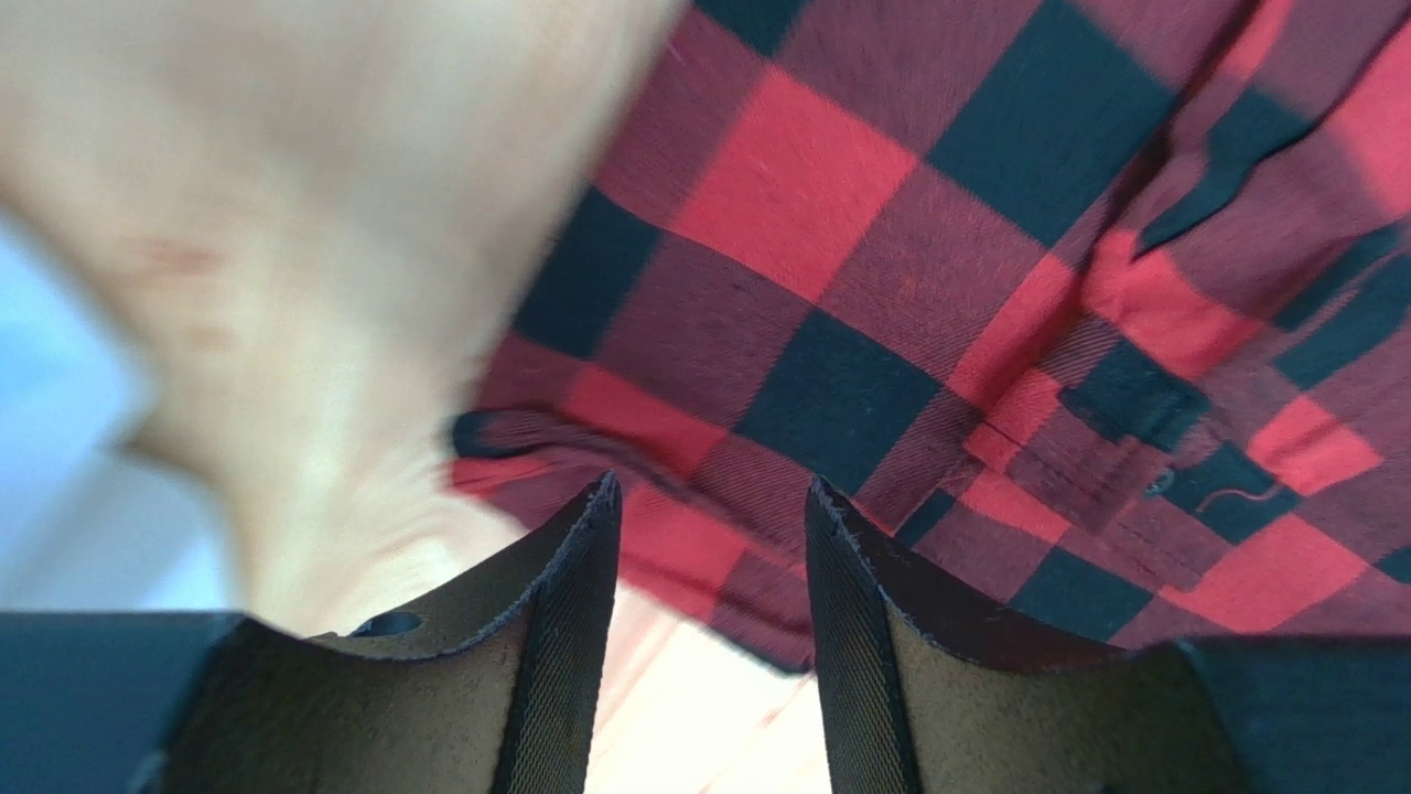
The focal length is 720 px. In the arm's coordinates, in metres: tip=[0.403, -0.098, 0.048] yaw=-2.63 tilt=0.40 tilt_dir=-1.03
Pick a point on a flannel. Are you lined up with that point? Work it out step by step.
Flannel: at (977, 266)
Going straight down, the gripper lands at: (715, 408)
Gap right in the image ~ 0.060 m
Gap up in the image ~ 0.038 m
Image right, in the arm's axes = (cos(yaw), sin(yaw)) = (cos(-2.63), sin(-2.63)) = (-0.872, -0.490)
Image up, in the arm's axes = (-sin(yaw), cos(yaw)) = (0.490, -0.872)
Move = gap right * image right + gap up * image up = 0.060 * (-0.872, -0.490) + 0.038 * (0.490, -0.872) = (-0.034, -0.063) m
New position = tip + move = (0.403, -0.098) + (-0.034, -0.063) = (0.369, -0.161) m
Distance to move = sqrt((-0.034)**2 + (-0.063)**2) = 0.072 m
Lined up (within 0.02 m)? 0.072 >= 0.02, so no
